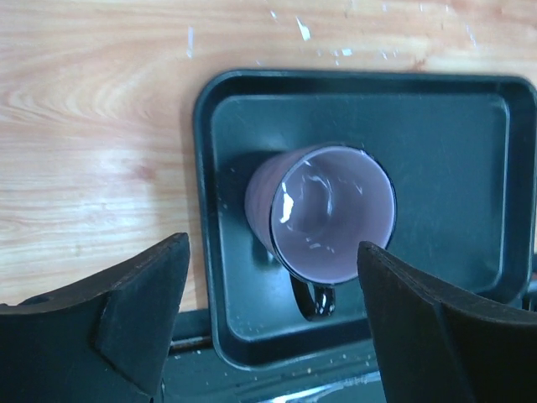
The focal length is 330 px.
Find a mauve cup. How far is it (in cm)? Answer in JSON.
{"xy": [317, 201], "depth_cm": 27.7}
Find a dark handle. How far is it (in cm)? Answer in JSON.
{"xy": [315, 308], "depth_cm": 23.0}
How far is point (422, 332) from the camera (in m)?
0.083
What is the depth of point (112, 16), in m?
0.227
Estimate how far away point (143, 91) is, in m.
0.239
